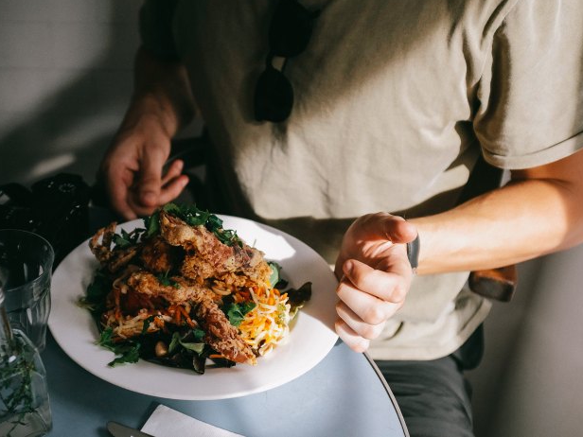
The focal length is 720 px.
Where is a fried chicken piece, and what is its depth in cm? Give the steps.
Pixel: (203, 314)
Edge pixels: (138, 270), (255, 356)
Size in the image = √((255 - 138)² + (356 - 270)²) = 145 px
Actual size ≈ 12.8 cm
Depth = focal length · actual size / size in the image = 720 · 12.8 / 145 = 63.6 cm
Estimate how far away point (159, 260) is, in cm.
67.4
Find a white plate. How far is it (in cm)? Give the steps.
Pixel: (213, 379)
Edge pixels: (51, 334), (335, 317)
Size in the image = √((335 - 51)² + (334 - 317)²) = 285 px
Actual size ≈ 25.3 cm
Depth = focal length · actual size / size in the image = 720 · 25.3 / 285 = 63.9 cm
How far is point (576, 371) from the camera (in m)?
0.901
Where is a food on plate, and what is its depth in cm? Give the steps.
Pixel: (187, 292)
Edge pixels: (95, 273), (293, 313)
Size in the image = √((293 - 95)² + (313 - 273)²) = 202 px
Actual size ≈ 18.6 cm
Depth = focal length · actual size / size in the image = 720 · 18.6 / 202 = 66.3 cm
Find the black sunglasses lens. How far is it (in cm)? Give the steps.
Pixel: (290, 28)
Edge pixels: (285, 57), (294, 0)
Size in the image = √((294 - 285)² + (57 - 0)²) = 58 px
Actual size ≈ 6.2 cm
Depth = focal length · actual size / size in the image = 720 · 6.2 / 58 = 77.0 cm
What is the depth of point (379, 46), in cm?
76.0
